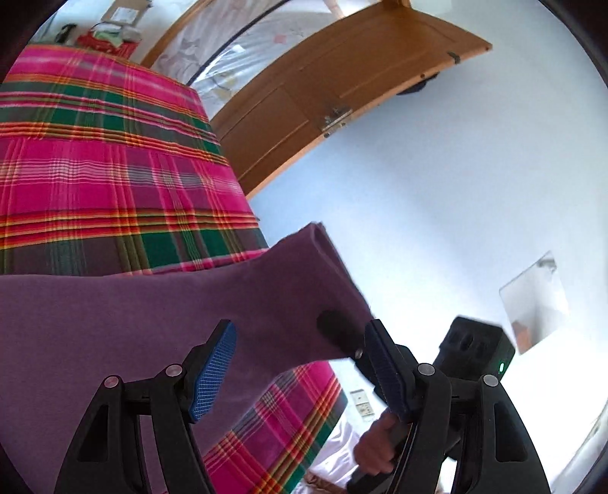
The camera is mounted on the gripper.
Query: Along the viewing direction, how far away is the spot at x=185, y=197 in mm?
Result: 258 mm
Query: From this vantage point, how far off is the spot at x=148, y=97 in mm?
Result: 269 mm
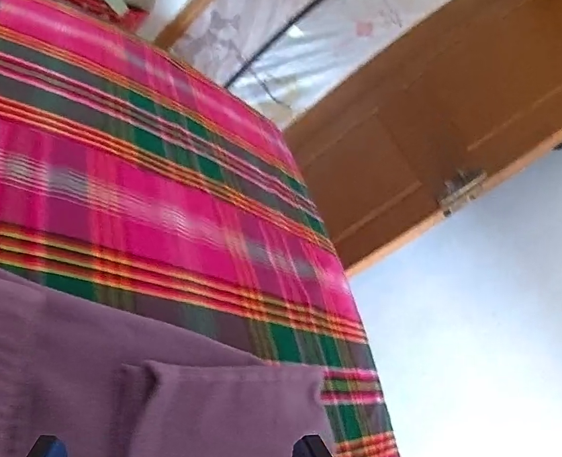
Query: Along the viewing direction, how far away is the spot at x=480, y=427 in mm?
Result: 1128 mm
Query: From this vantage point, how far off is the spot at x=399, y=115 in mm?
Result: 1545 mm
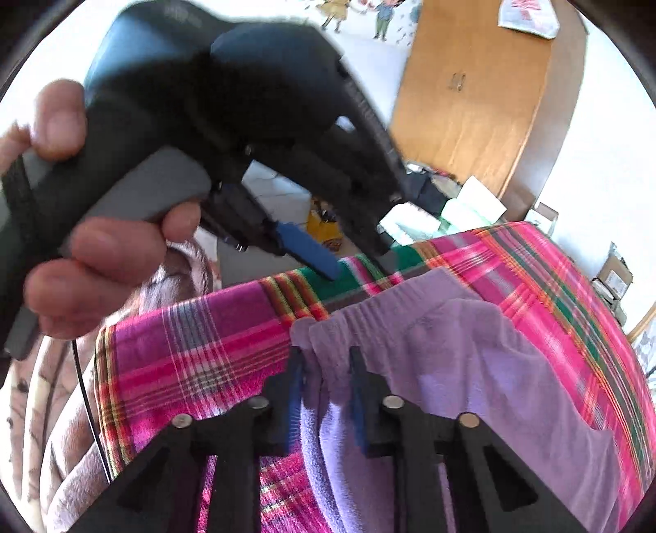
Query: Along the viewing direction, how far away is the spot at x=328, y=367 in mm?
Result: 120 mm
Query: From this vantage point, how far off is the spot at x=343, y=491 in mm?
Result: 84 mm
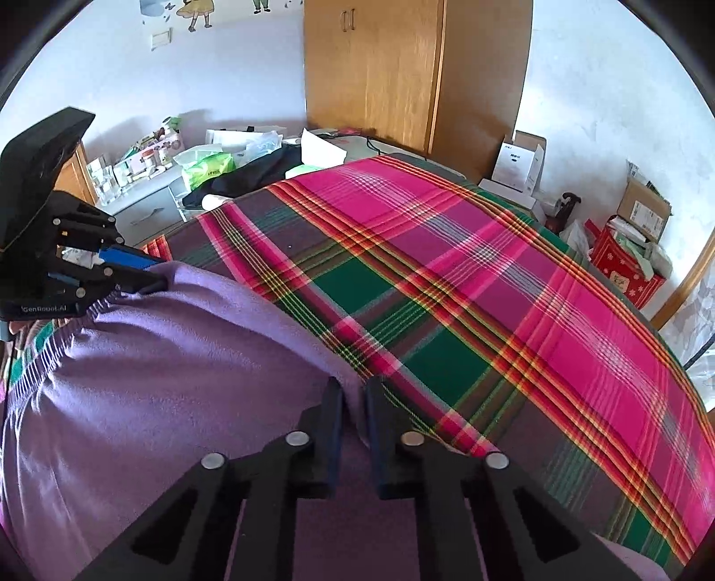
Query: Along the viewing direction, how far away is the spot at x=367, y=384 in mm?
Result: 113 mm
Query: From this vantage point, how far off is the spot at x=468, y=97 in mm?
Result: 615 mm
